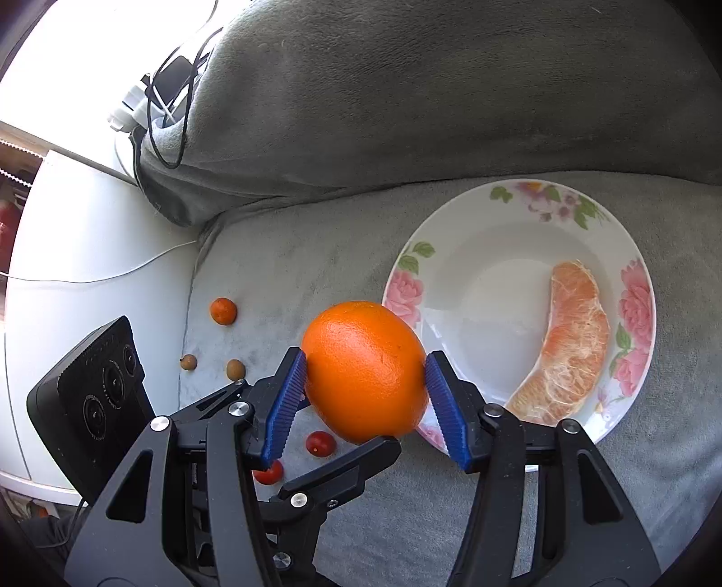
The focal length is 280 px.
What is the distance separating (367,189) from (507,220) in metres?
0.14

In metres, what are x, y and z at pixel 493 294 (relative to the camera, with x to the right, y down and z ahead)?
(0.088, 0.006, 0.174)

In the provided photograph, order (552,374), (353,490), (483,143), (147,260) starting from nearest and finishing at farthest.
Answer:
(353,490)
(552,374)
(483,143)
(147,260)

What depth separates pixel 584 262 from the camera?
0.437ft

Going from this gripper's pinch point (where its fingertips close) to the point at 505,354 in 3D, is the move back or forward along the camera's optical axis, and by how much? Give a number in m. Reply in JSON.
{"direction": "forward", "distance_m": 0.031}

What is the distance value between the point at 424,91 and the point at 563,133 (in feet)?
0.33

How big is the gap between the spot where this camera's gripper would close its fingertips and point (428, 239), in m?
0.10

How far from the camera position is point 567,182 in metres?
0.16

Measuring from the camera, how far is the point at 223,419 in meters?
0.07

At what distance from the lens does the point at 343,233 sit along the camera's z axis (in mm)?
270

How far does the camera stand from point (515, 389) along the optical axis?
0.15m

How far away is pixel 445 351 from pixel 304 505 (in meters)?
0.13

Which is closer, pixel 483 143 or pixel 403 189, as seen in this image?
pixel 483 143

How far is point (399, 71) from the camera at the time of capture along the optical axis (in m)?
0.12

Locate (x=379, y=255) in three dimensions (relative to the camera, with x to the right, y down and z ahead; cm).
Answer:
(1.4, -2.5, 23.8)

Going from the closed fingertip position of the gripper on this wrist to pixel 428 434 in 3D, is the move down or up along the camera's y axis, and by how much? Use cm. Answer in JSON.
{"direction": "down", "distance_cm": 5.6}

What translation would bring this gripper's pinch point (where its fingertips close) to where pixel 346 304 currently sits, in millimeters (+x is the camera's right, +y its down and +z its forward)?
(-9, -27, 9)

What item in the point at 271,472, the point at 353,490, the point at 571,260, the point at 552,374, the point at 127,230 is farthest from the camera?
the point at 127,230

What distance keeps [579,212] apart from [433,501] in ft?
0.73

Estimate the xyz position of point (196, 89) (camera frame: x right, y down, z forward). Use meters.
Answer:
(-0.120, -0.141, 0.135)

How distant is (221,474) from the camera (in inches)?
1.90

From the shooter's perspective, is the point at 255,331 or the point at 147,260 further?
the point at 147,260

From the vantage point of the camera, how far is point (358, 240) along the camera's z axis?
0.841ft

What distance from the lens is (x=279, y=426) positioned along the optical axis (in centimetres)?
7.7

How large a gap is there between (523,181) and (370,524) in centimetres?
29.1

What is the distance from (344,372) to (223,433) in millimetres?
59

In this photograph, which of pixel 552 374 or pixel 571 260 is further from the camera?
pixel 571 260
